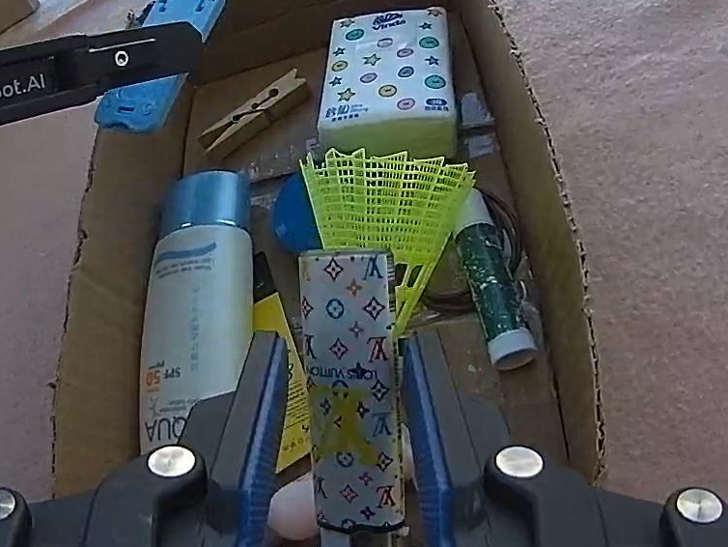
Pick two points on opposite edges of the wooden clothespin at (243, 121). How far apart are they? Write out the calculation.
Actual size ≈ 5.9 cm
Edge pixels: (204, 150), (303, 79)
Apparent size = √((303 − 204)² + (150 − 79)²) = 122 px
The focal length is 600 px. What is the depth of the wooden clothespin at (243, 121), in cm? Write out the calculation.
Depth = focal length × actual size ÷ apparent size = 600 × 5.9 ÷ 122 = 29.0 cm
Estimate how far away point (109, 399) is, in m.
0.202
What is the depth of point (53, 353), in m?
0.275
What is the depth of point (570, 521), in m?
0.063
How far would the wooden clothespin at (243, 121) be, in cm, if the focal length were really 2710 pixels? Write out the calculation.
Depth = focal length × actual size ÷ apparent size = 2710 × 5.9 ÷ 122 = 131.1 cm
